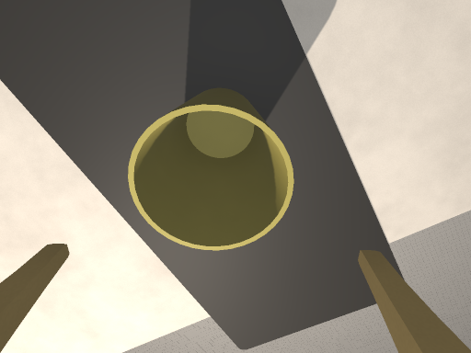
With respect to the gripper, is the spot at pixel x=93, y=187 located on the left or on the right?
left
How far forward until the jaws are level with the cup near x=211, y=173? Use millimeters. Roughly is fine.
139 millimeters
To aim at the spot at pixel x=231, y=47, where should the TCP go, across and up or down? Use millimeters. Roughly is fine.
0 millimeters to the right and 57 millimeters up
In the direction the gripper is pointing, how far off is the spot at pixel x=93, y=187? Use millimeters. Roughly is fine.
168 millimeters
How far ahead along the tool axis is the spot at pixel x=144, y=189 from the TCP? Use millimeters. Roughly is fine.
72 millimeters
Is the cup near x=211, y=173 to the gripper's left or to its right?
left
